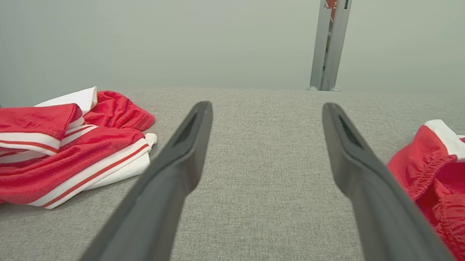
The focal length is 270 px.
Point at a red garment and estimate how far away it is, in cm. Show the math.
Position in the image: (24, 155)
Endpoints: (21, 107), (42, 206)
Span in pixels = √((42 - 21)² + (206 - 107)²) = 101 px
Physical span ≈ 9.4 cm
Depth = focal length × physical span / span in pixels = 270 × 9.4 / 101 = 25.1 cm
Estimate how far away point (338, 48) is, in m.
0.743
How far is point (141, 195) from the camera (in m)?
0.067
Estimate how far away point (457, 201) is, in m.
0.183
